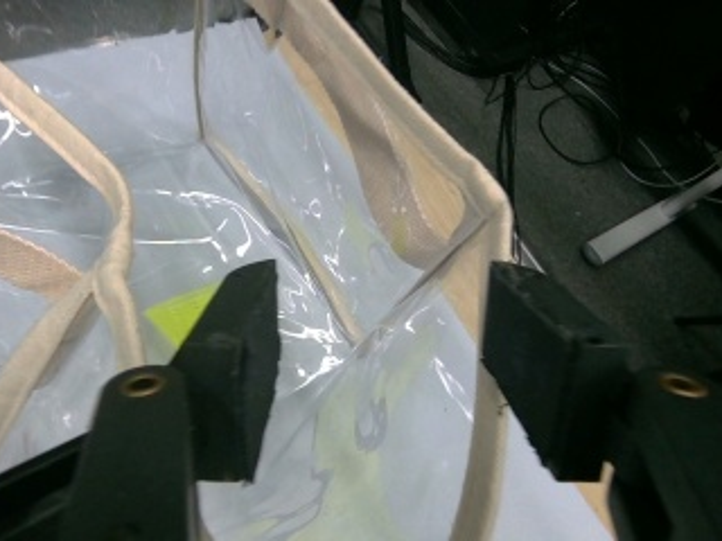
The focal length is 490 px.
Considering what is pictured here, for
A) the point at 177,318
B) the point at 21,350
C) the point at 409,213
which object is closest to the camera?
the point at 21,350

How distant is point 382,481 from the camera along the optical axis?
0.963 ft

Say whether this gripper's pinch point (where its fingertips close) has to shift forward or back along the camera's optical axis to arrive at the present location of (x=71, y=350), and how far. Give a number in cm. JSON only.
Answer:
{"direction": "forward", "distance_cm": 2.5}

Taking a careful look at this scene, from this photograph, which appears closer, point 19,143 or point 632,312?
point 19,143

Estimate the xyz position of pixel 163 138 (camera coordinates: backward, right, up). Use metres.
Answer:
(-0.347, -0.143, 0.095)

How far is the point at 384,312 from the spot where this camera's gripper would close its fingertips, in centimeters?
23.1

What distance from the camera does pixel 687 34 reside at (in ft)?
4.418

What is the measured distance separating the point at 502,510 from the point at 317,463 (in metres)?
0.121

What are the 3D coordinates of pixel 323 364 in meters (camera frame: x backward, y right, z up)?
(-0.314, -0.024, -0.060)

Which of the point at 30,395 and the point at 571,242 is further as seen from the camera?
the point at 571,242

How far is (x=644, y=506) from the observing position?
6.5 cm

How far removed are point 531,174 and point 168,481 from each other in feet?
4.796

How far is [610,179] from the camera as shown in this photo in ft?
4.856

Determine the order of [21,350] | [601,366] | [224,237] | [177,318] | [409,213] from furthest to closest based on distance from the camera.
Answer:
1. [224,237]
2. [177,318]
3. [409,213]
4. [21,350]
5. [601,366]

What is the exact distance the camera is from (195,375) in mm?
71

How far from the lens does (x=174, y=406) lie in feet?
0.203

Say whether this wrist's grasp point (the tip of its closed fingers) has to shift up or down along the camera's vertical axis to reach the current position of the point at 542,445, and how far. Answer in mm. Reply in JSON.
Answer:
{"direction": "down", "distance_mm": 20}

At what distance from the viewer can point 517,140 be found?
1441 millimetres

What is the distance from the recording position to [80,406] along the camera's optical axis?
0.853 ft

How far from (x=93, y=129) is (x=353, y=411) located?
0.261 m

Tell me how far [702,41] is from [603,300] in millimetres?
739

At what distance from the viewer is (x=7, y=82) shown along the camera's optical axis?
5.58 inches

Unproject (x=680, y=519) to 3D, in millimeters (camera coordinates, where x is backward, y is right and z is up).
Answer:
(-53, 34, -27)

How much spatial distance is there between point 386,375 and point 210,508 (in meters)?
0.131

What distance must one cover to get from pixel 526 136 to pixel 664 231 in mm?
483

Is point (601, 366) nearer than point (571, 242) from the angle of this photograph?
Yes

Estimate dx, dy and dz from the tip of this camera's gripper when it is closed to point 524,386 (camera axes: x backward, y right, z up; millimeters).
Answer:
(25, 24, -12)
